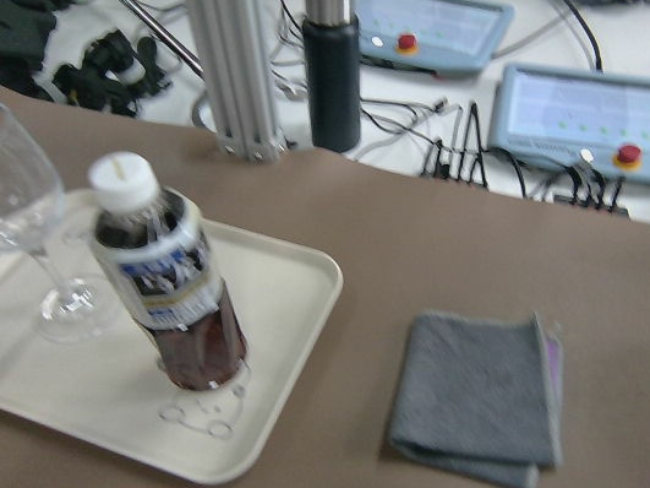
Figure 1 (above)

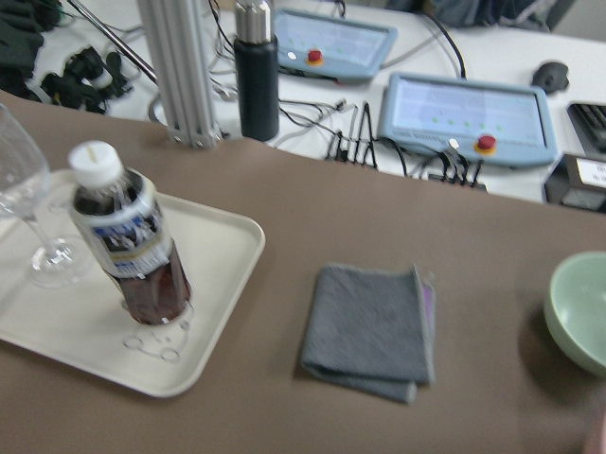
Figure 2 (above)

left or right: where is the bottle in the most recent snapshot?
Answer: Left
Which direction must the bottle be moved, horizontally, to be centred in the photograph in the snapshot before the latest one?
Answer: Right
